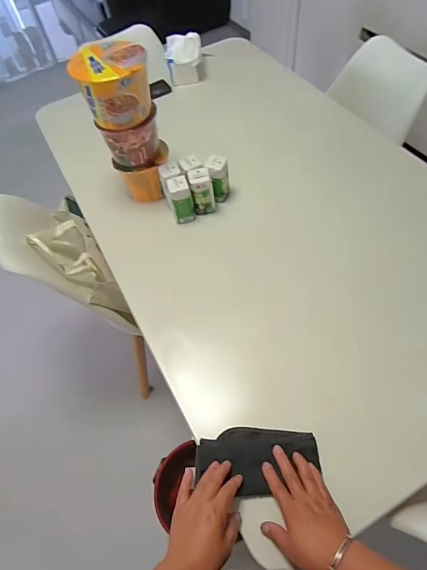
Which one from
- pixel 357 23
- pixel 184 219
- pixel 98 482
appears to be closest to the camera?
pixel 184 219

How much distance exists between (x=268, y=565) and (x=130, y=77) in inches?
31.65

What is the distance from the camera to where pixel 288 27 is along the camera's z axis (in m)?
1.936

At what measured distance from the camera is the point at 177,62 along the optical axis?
113.0 cm

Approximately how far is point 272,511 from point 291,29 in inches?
86.82

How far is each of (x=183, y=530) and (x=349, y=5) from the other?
1.980 m

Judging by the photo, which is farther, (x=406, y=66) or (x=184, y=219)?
(x=406, y=66)

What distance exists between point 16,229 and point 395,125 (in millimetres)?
1112

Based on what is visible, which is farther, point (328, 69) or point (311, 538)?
point (328, 69)

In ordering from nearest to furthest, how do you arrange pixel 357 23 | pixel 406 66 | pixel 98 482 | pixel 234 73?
pixel 406 66
pixel 234 73
pixel 357 23
pixel 98 482

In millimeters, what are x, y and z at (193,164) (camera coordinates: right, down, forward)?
(-45, -274, 825)

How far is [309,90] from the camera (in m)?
1.181

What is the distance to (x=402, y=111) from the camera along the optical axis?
1.091 meters

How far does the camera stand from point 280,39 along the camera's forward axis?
6.620 feet

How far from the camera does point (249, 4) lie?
213.0cm

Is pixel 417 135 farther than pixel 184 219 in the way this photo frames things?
Yes

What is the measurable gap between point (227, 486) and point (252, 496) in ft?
0.205

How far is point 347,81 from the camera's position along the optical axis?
1.257m

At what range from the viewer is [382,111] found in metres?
1.143

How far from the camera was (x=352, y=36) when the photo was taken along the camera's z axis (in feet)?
5.309

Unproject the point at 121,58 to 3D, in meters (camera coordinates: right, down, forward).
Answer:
(-0.172, -0.424, 0.681)

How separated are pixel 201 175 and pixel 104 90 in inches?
9.82

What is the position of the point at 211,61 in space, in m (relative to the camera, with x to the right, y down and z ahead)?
(-0.007, -0.742, 1.209)
